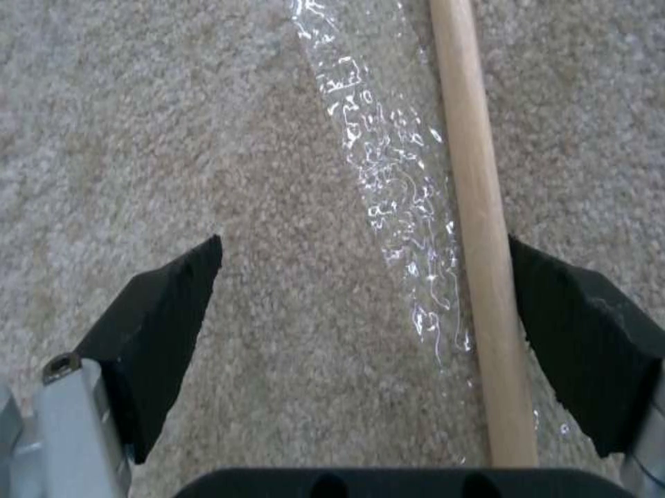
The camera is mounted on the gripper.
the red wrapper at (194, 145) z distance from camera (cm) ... Not in view
distance from camera to pixel (614, 63) (cm) ... 12.0
the wooden stick at (481, 228) distance from lens (cm) ... 11.3
pixel (507, 417) or pixel (337, 87) farther away ... pixel (337, 87)
